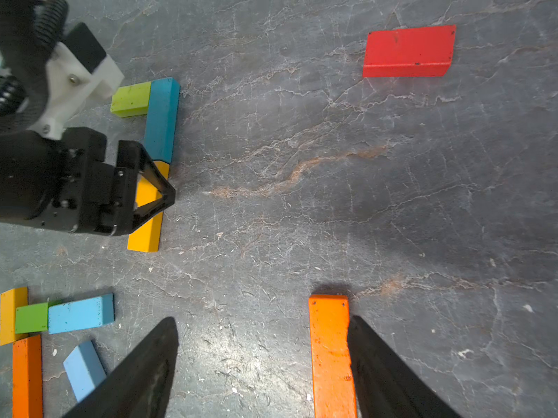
1. between point (353,241) and point (162,111) which is further from camera
point (162,111)
2. Tell me the distance from the camera to point (129,270). In inches, please. No need to be exact.
10
3. quick check: point (169,370) or point (264,225) closer to cam?
point (169,370)
4. Compare the depth of point (245,36) and point (428,300); which is closer to the camera?
point (428,300)
